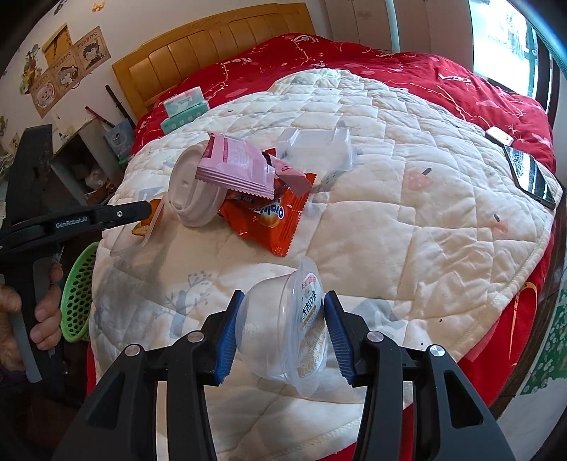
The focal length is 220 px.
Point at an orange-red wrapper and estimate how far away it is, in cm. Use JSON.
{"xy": [266, 221], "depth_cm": 16.8}
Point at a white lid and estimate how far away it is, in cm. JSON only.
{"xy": [195, 200], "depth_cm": 18.9}
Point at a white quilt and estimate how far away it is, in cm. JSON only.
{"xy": [426, 239], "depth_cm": 14.2}
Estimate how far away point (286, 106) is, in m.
0.401
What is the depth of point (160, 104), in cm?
109.9
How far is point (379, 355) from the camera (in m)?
0.062
